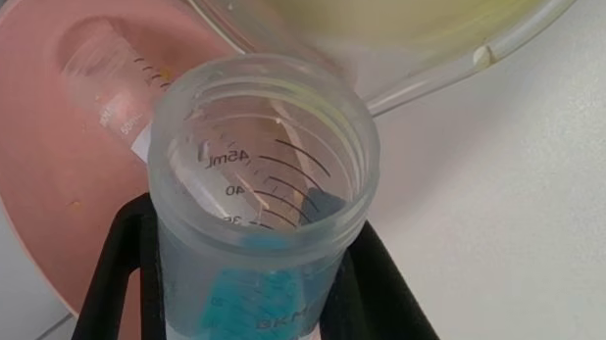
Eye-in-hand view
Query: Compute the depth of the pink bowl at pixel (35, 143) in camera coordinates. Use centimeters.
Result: 24
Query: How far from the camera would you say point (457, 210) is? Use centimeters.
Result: 24
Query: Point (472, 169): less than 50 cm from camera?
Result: yes
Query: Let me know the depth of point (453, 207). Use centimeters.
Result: 24
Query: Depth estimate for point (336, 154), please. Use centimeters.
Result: 11
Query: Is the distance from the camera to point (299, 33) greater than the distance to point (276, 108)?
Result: yes
